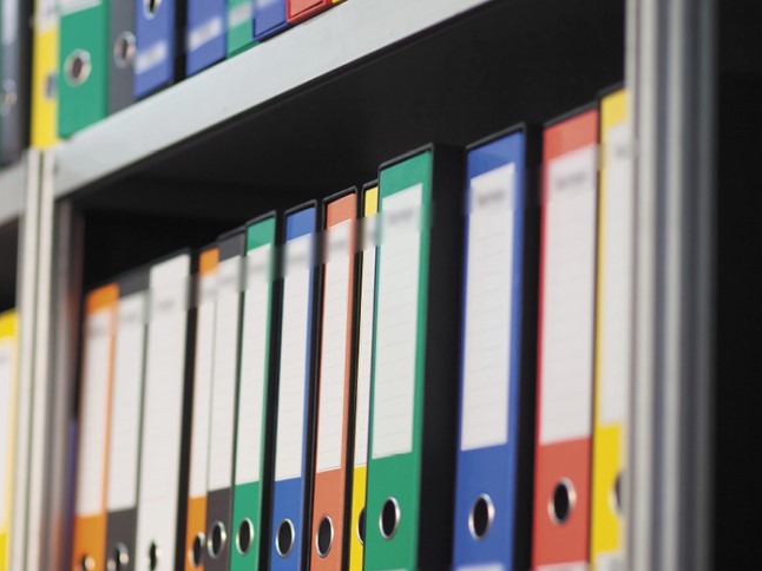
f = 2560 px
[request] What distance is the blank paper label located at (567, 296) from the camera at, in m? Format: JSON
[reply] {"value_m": 1.58}
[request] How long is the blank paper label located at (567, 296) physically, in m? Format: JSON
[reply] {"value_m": 0.18}
